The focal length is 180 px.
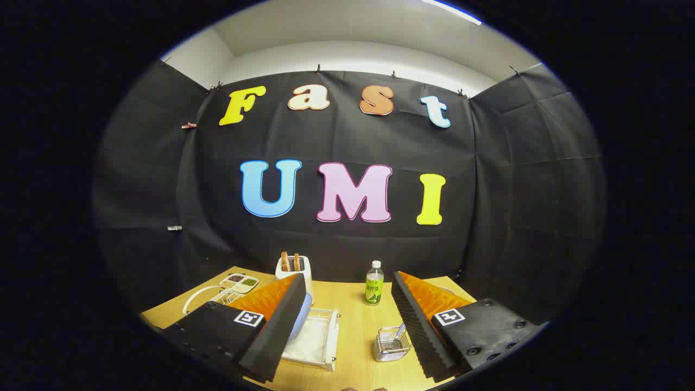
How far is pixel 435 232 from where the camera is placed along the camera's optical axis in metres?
0.871

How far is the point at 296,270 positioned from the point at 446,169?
92.1 centimetres

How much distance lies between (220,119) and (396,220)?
123.3 cm

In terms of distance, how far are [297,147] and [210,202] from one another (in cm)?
58.7

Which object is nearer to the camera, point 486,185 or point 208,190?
point 208,190

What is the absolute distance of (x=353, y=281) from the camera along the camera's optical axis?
31.97 inches

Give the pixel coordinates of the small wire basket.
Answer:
[390,347]

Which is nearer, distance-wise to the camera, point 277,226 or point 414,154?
point 277,226

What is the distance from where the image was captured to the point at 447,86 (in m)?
0.879

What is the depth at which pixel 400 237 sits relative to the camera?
2.775ft

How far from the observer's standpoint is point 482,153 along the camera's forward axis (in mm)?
845

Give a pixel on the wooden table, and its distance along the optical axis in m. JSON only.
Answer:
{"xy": [352, 304], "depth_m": 0.558}

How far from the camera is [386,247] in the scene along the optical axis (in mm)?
832

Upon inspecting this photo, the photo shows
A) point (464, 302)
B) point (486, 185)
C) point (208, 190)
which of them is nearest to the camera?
point (464, 302)

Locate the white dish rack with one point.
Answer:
(315,340)

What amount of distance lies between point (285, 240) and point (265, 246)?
12.2 centimetres

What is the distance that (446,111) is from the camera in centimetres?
88.0

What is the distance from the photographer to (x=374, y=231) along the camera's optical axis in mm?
832

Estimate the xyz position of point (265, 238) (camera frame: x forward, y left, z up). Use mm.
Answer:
(776, 416, -199)

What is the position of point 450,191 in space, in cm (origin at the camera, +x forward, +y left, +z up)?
(88.2, -55.3, 7.3)
